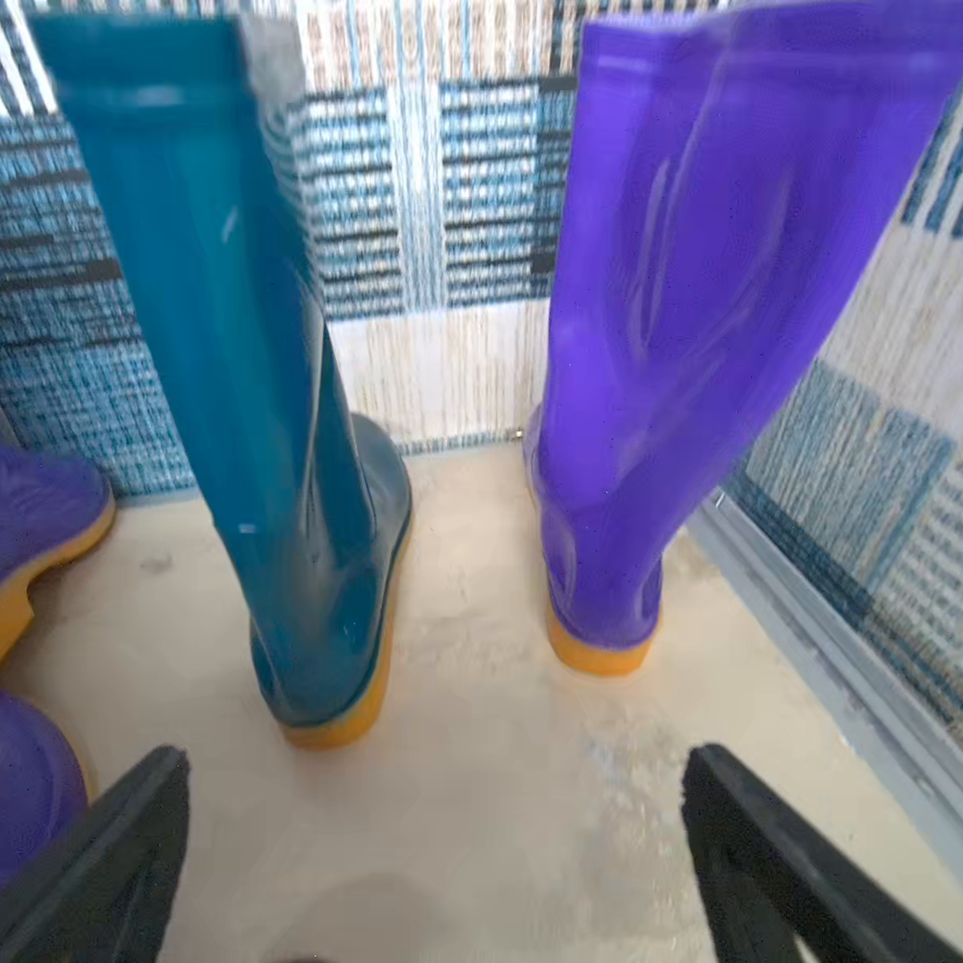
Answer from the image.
Moving straight along its axis, the tool tip reaches the level of the dark teal boot near (x=298, y=469) after 3.8 inches.
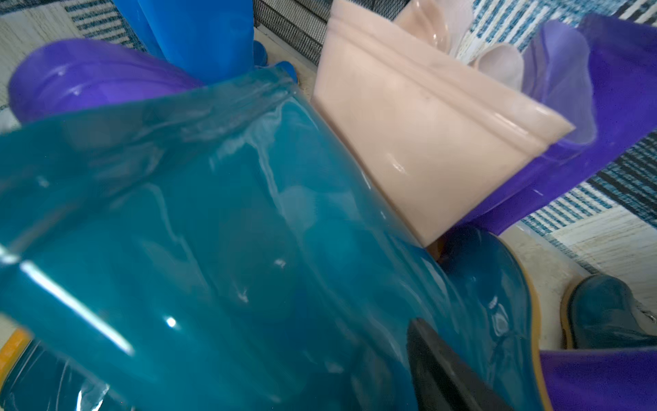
Moving straight along its axis, the tool tip reaches the level of the teal boot near (x=482, y=269) after 3.9 inches.
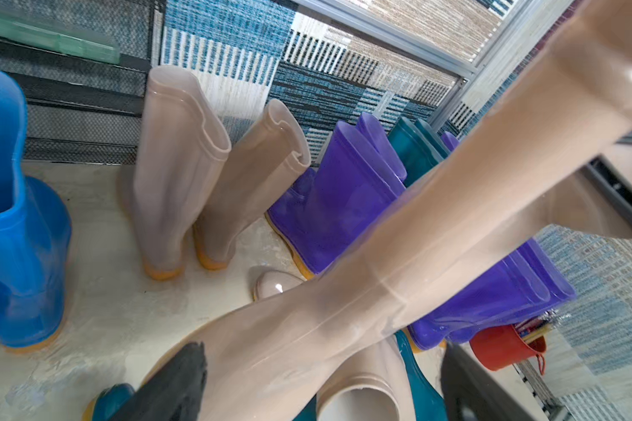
Moving straight along its axis, the tool tip reaches the level of the paper-stuffed beige boot near (x=268, y=160) after 12.8 inches.
